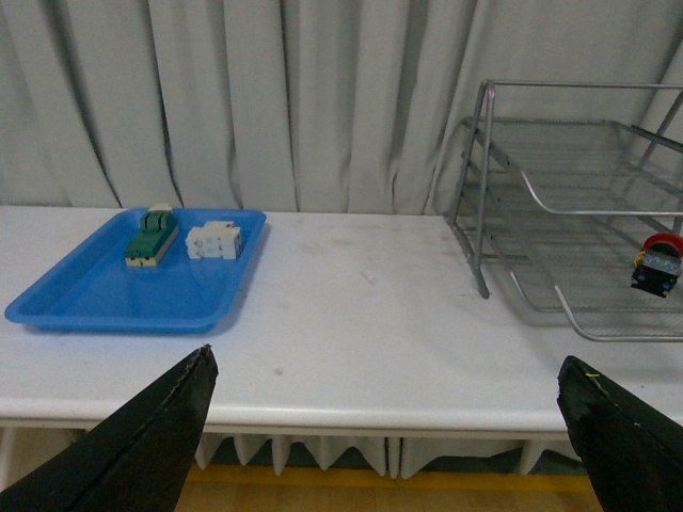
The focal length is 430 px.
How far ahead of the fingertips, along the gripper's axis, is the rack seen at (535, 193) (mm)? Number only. 358
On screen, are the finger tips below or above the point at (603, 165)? Below
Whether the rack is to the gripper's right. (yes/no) Yes
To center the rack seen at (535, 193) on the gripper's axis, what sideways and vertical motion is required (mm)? right by 202; down by 96
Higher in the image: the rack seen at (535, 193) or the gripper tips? The rack seen at (535, 193)
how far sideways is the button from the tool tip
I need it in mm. right by 310
